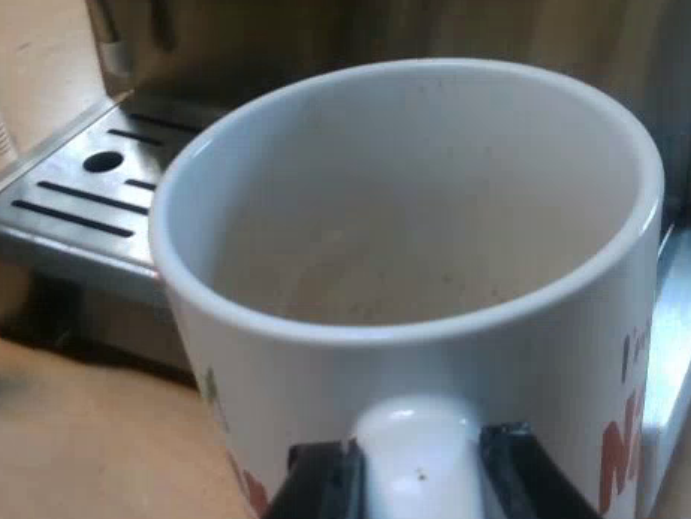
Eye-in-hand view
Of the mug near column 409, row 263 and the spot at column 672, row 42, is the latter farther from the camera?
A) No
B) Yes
B
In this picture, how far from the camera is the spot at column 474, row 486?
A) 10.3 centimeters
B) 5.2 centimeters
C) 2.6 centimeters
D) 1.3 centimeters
A
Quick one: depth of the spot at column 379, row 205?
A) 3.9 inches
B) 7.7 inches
B
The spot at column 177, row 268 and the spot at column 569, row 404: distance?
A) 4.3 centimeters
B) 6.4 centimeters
B
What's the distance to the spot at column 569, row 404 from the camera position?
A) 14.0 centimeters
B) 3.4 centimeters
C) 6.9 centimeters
A
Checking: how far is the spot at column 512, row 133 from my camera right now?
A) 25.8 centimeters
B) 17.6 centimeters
B
